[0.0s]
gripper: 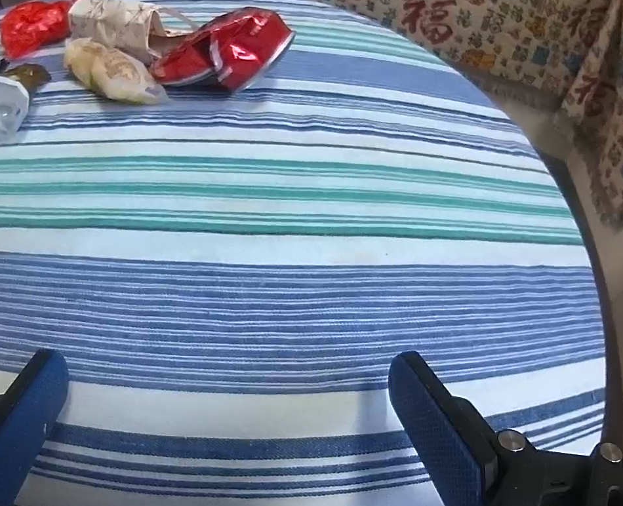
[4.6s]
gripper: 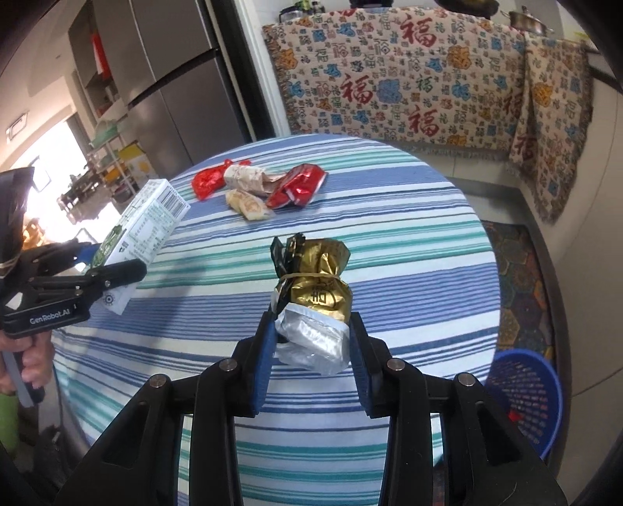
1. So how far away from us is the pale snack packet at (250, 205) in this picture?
About 27.6 cm.
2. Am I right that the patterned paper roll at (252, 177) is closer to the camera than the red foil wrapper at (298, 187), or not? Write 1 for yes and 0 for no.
0
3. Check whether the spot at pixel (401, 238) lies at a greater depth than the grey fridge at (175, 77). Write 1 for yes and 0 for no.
0
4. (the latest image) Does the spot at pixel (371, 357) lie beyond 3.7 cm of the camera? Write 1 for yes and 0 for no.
1
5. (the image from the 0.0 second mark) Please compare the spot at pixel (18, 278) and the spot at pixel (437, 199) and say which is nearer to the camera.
Looks like the spot at pixel (18, 278).
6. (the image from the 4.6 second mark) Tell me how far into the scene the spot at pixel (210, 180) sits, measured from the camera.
Depth: 36.1 cm.
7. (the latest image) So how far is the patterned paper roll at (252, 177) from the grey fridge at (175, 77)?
Somewhere around 96.8 cm.
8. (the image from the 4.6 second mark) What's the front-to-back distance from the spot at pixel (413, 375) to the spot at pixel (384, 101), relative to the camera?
About 61.3 cm.
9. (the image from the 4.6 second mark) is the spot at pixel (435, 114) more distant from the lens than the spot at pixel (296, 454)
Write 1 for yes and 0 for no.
1
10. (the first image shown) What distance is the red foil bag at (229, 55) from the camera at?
Roughly 17.9 cm from the viewpoint.
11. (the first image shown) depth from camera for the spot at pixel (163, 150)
18.1 cm or so.
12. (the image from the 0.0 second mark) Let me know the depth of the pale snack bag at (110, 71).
Maybe 17.8 cm.
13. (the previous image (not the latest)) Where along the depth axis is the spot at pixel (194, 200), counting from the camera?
That's 16.4 cm.
